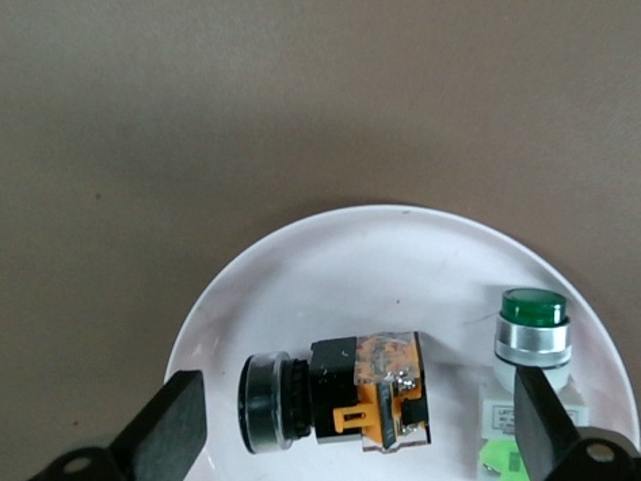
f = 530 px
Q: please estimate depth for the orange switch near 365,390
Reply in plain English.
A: 185 mm.
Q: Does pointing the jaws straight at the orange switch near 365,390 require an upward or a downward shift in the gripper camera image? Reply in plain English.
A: Down.
